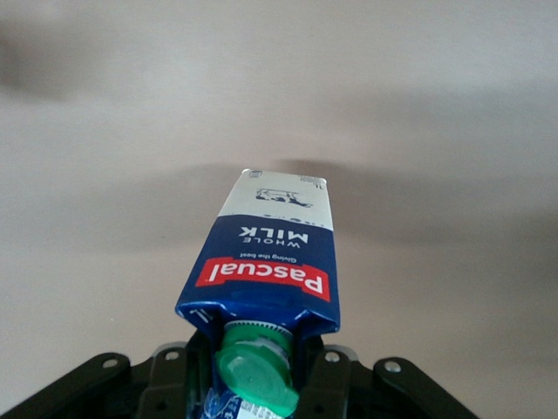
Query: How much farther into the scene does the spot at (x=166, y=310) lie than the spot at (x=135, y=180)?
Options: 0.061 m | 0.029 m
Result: 0.061 m
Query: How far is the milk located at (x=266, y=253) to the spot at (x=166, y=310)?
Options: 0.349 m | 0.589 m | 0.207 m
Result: 0.349 m
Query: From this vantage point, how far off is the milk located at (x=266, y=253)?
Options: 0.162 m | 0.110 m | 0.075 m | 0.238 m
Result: 0.162 m
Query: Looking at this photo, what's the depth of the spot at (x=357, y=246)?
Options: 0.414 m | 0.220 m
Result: 0.414 m
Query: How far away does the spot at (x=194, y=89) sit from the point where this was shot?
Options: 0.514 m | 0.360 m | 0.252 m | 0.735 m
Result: 0.360 m
